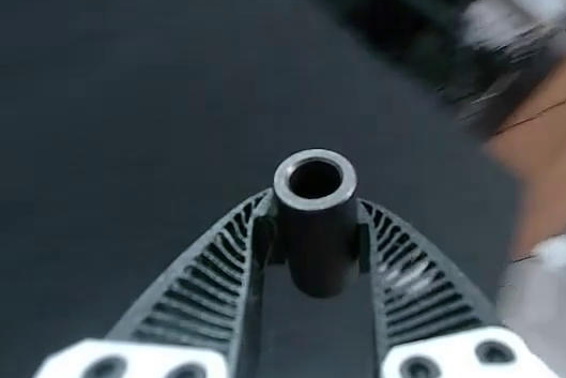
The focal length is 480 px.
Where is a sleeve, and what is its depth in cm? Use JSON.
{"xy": [318, 233], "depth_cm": 11.5}
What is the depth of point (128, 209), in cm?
21.8
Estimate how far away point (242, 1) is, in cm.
38.0
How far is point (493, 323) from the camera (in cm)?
8.5
